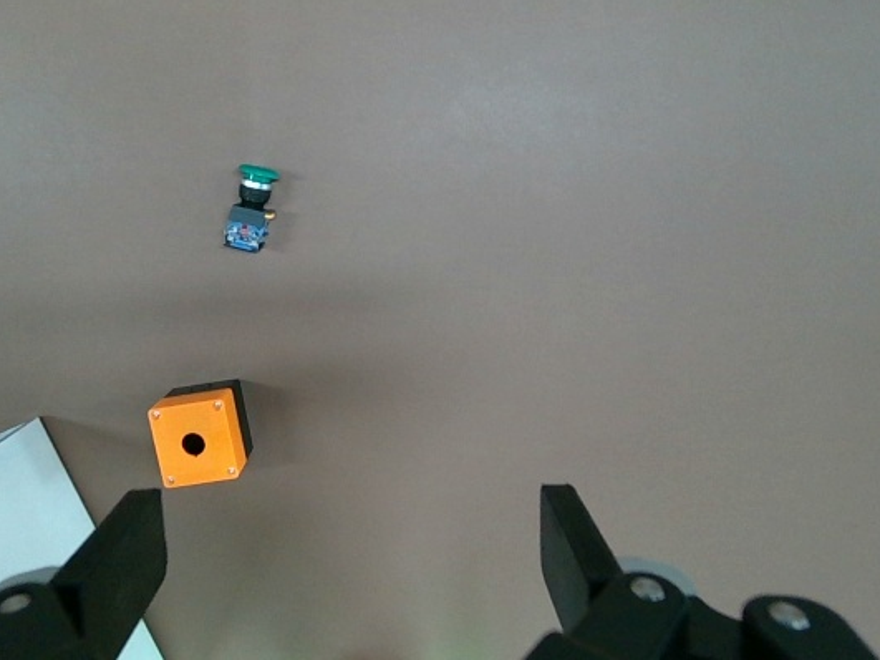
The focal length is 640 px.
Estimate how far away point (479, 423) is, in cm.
65.0
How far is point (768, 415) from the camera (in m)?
0.645
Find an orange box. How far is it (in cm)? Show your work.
Position in the image: (201, 435)
Edges: (191, 387), (210, 481)
Size in pixels = sqrt((210 - 191)**2 + (481 - 387)**2) = 96 px
Real size ~ 9.1 cm
Depth = focal length * real size / size in pixels = 640 * 9.1 / 96 = 60.7 cm
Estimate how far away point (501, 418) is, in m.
0.649
